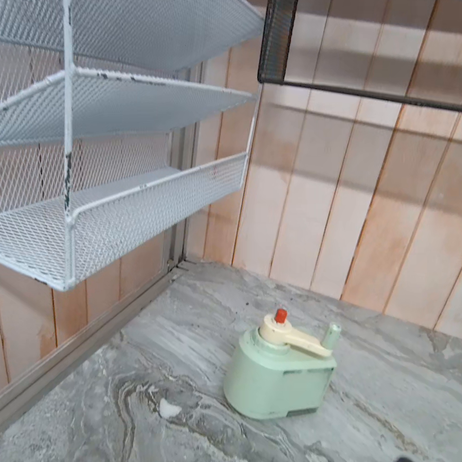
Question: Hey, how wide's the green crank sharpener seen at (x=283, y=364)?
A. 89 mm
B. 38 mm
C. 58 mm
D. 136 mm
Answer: A

